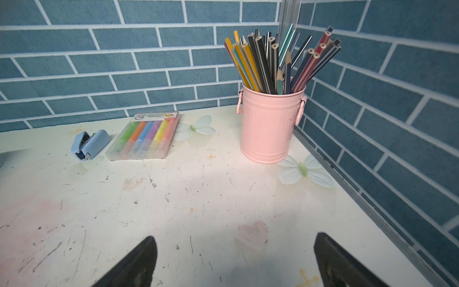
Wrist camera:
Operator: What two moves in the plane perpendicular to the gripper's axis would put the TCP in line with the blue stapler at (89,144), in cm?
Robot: left by 25.5, then down by 3.4
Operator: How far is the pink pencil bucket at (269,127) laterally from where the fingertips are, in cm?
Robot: right by 5.8
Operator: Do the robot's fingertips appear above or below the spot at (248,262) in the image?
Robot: above
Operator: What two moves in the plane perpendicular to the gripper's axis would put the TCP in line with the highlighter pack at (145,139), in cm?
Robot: left by 16.6, then down by 3.5
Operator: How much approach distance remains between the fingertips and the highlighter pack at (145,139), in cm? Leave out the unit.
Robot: 22.8
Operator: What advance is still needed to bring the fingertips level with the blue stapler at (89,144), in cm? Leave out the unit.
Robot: 20.3
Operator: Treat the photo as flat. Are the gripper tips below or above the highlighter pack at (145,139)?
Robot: below
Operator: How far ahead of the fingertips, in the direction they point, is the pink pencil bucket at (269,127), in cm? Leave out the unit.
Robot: 17.1
